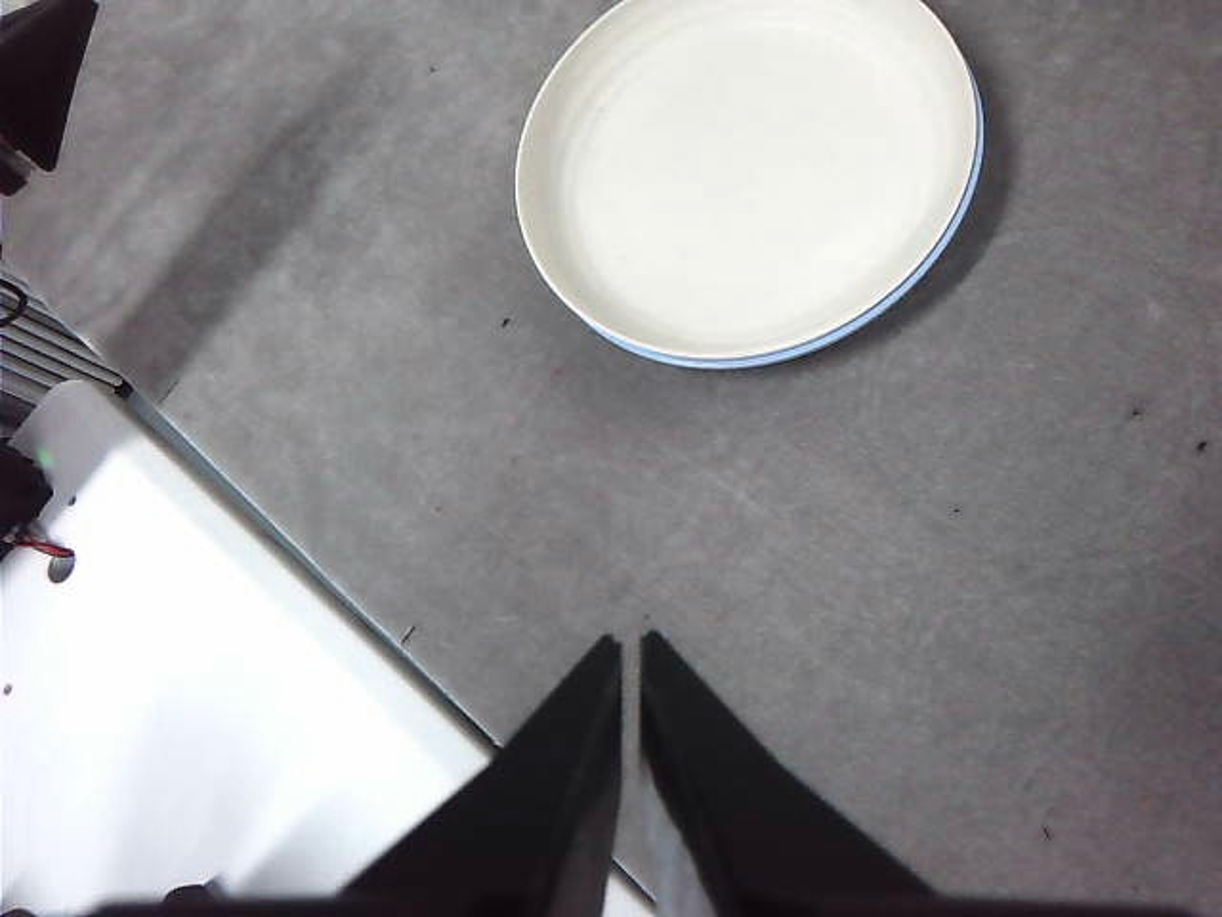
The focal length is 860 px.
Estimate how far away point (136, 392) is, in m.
0.498
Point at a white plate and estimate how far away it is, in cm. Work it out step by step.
Pixel: (749, 170)
Edge pixels: (516, 184), (974, 184)
Span in the image = 974 - 516 = 458 px
Real span ≈ 21.3 cm
Distance from the camera = focal length · real span / span in the image = 860 · 21.3 / 458 = 40.0 cm
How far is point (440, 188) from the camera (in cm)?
47.2
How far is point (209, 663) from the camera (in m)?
0.419
